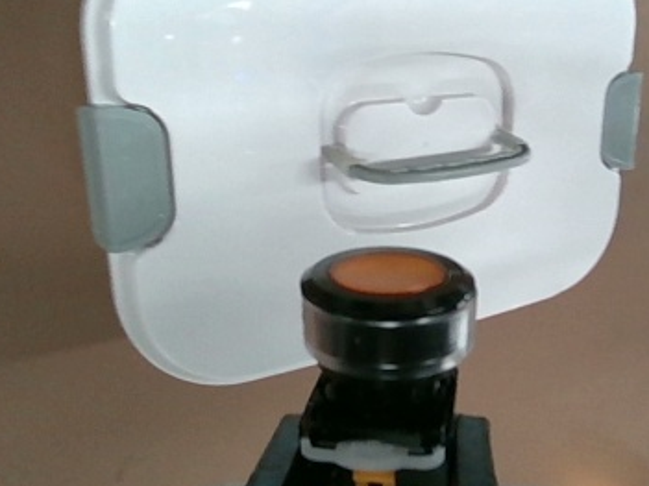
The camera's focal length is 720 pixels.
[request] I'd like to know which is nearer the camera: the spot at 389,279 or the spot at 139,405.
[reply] the spot at 389,279
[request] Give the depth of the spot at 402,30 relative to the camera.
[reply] 36.5 centimetres
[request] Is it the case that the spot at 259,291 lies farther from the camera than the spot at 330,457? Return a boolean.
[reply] true
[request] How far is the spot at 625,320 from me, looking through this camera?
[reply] 74.7 centimetres
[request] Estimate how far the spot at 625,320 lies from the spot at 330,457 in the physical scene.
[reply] 69.8 centimetres
